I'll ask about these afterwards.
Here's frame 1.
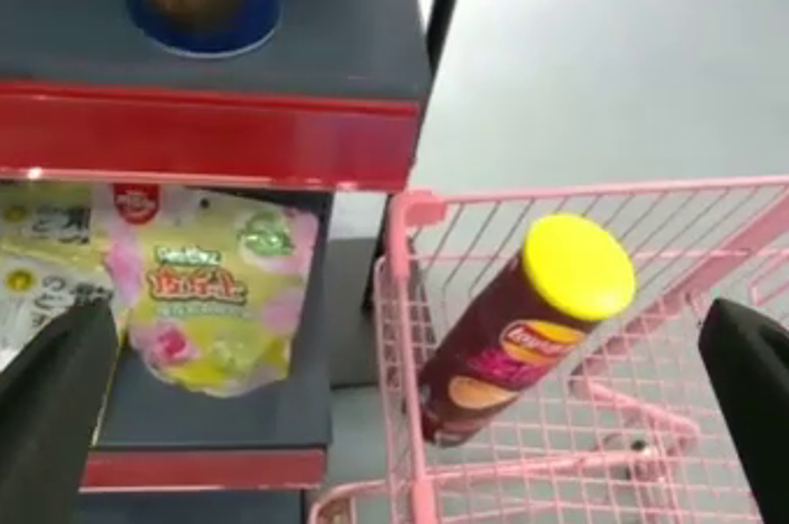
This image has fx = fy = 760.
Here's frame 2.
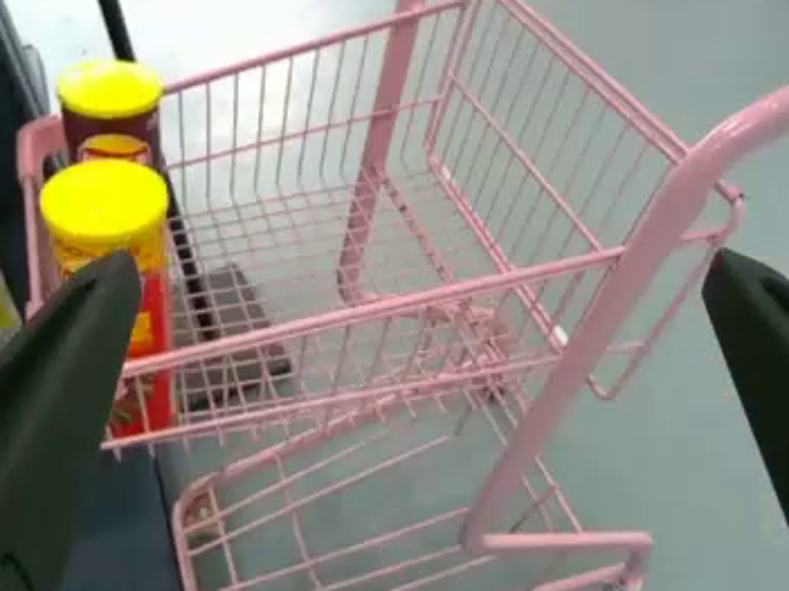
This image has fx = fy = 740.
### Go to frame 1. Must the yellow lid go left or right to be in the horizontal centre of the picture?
left

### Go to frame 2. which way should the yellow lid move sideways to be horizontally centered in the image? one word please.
right

